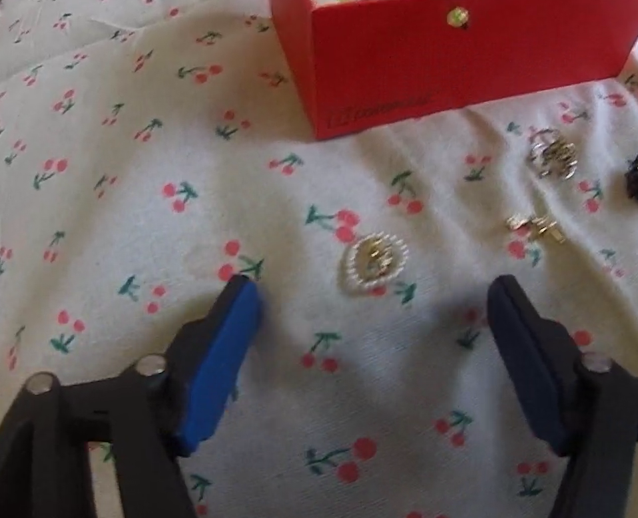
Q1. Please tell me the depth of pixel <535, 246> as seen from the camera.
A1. Roughly 0.128 m.

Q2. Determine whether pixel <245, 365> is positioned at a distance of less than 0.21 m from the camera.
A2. yes

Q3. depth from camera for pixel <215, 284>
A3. Roughly 0.126 m from the viewpoint.

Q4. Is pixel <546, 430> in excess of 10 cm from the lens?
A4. no

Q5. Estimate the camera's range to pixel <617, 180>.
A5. 0.136 m, roughly.

